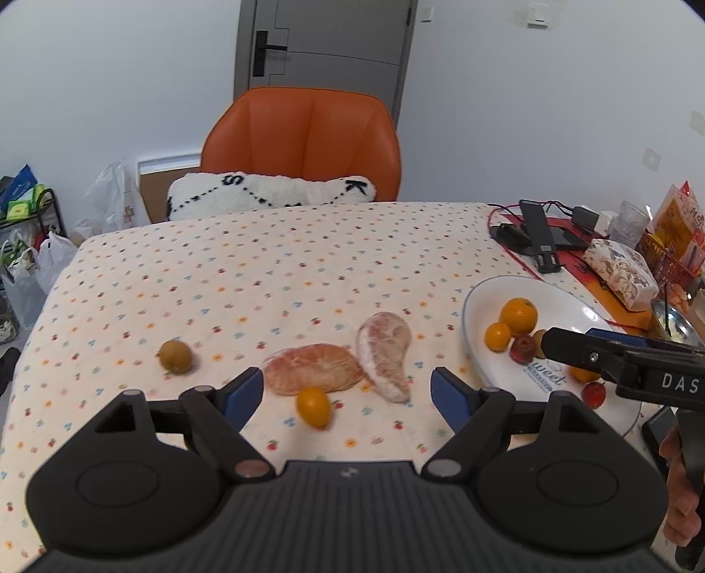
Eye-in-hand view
Between the small orange kumquat at (314, 406) and the small brown-green fruit at (175, 356), how far is it? Reply in plain English. Answer: I get 11.0 cm.
Between the white cushion at (269, 194) and the patterned tissue pack at (621, 273), how far is it? Reply in plain English. Answer: I get 69.6 cm.
Between the orange chair at (304, 141) and the black phone stand at (540, 238), how far is it? Reply in plain English. Answer: I get 58.2 cm.
is the small orange kumquat thinner than 1 cm across Answer: No
The small brown-green fruit is how far from the camera? Reply in plain English. Answer: About 21.7 cm from the camera.
